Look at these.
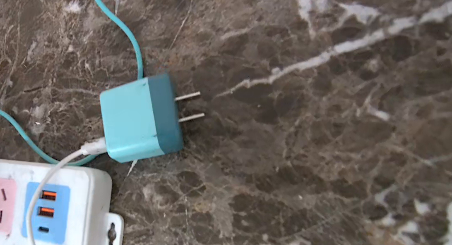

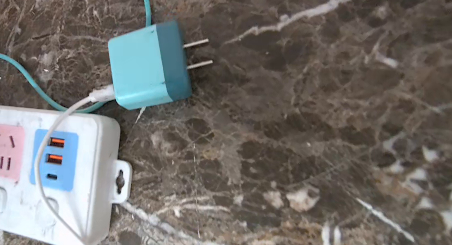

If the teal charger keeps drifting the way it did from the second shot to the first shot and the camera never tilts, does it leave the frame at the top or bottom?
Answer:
bottom
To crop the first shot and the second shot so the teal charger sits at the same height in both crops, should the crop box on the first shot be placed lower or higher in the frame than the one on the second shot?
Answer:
lower
